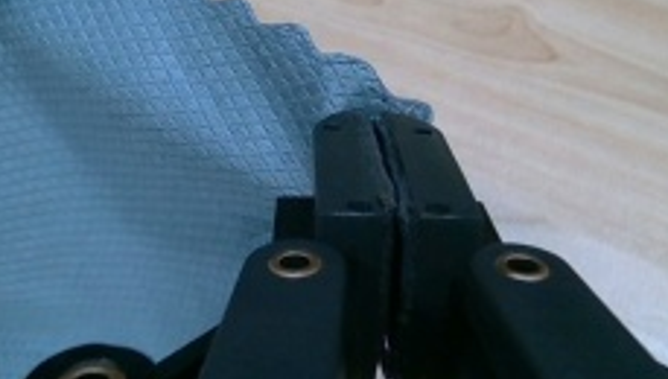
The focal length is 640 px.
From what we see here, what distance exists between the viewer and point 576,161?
20.1 centimetres

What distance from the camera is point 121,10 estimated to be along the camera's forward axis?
134mm

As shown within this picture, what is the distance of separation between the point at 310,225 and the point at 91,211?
0.09 m

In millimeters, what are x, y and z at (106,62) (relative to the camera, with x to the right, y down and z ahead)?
(-50, -28, 137)

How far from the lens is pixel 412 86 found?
8.64 inches

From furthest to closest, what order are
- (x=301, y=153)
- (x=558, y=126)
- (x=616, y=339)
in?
(x=558, y=126) → (x=301, y=153) → (x=616, y=339)

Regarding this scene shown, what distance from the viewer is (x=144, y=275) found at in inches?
5.66

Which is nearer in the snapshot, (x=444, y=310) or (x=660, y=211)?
(x=444, y=310)

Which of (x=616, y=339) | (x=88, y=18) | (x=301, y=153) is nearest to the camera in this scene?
(x=616, y=339)

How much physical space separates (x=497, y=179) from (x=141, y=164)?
112 millimetres

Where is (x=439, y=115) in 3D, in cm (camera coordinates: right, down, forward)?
(3.5, -2.5, 21.3)

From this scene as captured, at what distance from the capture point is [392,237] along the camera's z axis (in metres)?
0.08

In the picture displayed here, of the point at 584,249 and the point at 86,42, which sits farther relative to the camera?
the point at 584,249

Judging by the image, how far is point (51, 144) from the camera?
5.89 inches

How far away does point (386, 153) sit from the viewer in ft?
0.30

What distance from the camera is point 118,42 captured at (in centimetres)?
13.5

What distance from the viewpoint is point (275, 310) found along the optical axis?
63 mm

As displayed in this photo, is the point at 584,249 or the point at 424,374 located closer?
the point at 424,374

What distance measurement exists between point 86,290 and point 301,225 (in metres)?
0.10

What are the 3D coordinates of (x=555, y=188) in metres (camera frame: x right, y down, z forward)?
(0.068, -0.001, 0.197)

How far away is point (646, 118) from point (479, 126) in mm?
54

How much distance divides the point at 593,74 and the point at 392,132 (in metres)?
0.15

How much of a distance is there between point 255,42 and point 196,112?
1.9 cm
